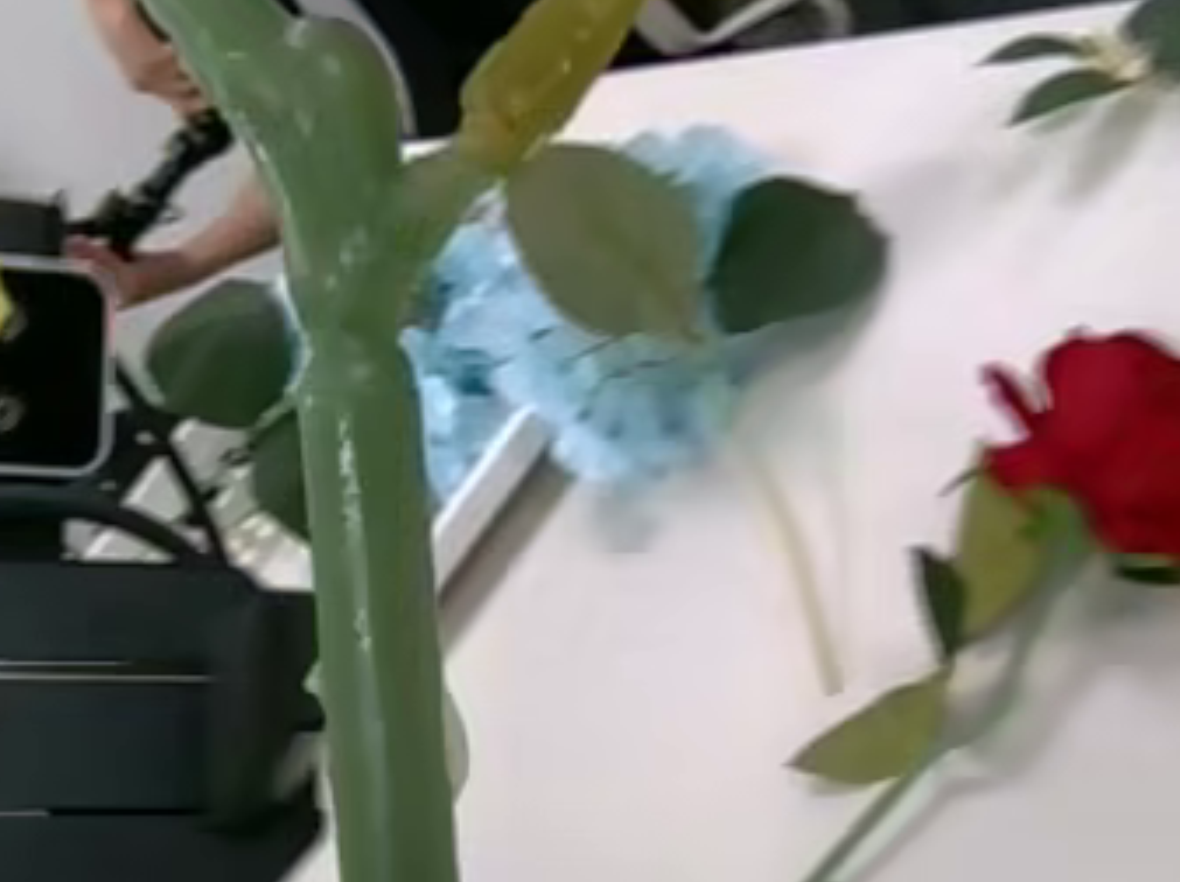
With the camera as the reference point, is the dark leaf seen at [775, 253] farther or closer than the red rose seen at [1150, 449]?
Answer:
farther
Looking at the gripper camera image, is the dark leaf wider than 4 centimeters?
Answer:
yes
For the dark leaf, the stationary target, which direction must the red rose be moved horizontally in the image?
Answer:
left
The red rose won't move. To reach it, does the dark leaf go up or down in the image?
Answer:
down
